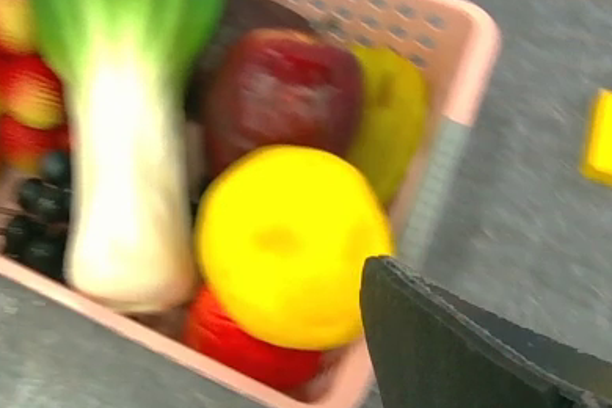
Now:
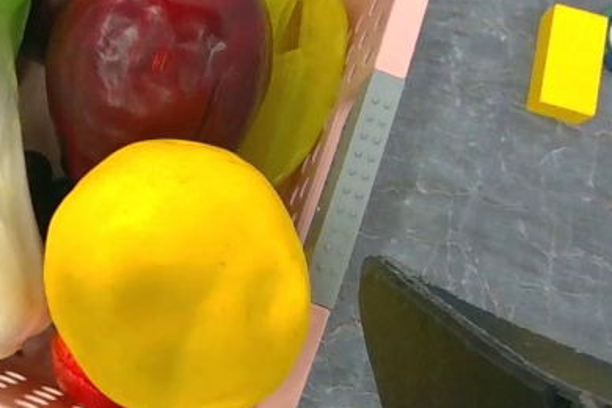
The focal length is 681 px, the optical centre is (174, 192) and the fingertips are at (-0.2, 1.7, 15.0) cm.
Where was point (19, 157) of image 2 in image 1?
[183, 168]
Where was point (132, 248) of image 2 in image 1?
[265, 211]
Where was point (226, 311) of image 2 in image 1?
[330, 258]
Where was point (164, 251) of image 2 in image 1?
[287, 214]
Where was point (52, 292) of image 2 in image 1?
[204, 250]
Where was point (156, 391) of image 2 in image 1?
[276, 318]
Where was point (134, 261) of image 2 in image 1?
[266, 220]
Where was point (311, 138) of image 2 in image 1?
[394, 178]
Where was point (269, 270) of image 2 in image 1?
[362, 230]
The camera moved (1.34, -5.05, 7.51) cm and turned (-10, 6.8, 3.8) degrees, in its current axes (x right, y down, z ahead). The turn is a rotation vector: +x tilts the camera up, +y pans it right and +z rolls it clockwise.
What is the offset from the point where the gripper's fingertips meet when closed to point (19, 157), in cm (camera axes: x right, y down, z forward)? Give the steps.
Same point in image 1: (183, 168)
Lens distortion: small
With the camera's turn undone = (183, 168) rotated by (10, -6.8, -3.8) degrees = (95, 49)
Shift in y = 49 - 157 = -108 px
Pixels from centre = 49 - 192 = -143 px
Depth = (focal length × move down - pixels from centre × move ahead) / shift = (681 × (-5.05) - (-143) × 7.51) / (-108) = (-3439.05 - (-1073.93)) / (-108) = -2365.12 / (-108) = 21.9 cm
Right of the camera = (x - centre x) × depth / focal length = (19 - 174) × 21.9 / 681 = -5.0 cm
Down from the camera = (y - centre y) × depth / focal length = (157 - 192) × 21.9 / 681 = -1.1 cm
From the fingertips = (right, down, depth) - fingertips = (-5.0, -1.1, 21.9) - (-0.2, 1.7, 15.0) = (-4.8, -2.8, 6.9) cm
Between the fingers? no
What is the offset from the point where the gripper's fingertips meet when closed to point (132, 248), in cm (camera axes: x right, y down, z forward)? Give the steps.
Same point in image 1: (265, 211)
Lens distortion: small
With the camera's turn undone = (265, 211) rotated by (10, -6.8, -3.8) degrees = (181, 88)
Shift in y = 88 - 248 = -160 px
Pixels from centre = 88 - 192 = -104 px
Depth = (focal length × move down - pixels from centre × move ahead) / shift = (681 × (-5.05) - (-104) × 7.51) / (-160) = (-3439.05 - (-781.04)) / (-160) = -2658.01 / (-160) = 16.6 cm
Right of the camera = (x - centre x) × depth / focal length = (132 - 174) × 16.6 / 681 = -1.0 cm
Down from the camera = (y - centre y) × depth / focal length = (248 - 192) × 16.6 / 681 = 1.4 cm
From the fingertips = (right, down, depth) - fingertips = (-1.0, 1.4, 16.6) - (-0.2, 1.7, 15.0) = (-0.8, -0.3, 1.6) cm
Between the fingers? maybe
